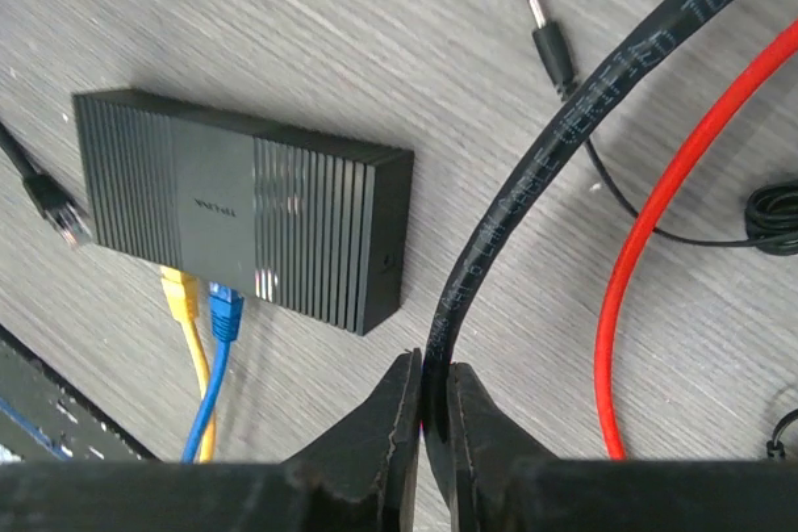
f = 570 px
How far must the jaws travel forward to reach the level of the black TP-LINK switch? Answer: about 8.2cm
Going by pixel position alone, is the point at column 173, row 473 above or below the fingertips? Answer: below
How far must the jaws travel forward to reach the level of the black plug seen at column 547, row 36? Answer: about 8.6cm
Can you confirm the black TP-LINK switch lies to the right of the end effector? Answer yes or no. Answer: no
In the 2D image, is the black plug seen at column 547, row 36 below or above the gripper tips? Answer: above
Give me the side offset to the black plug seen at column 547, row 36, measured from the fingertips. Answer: right 3.3cm
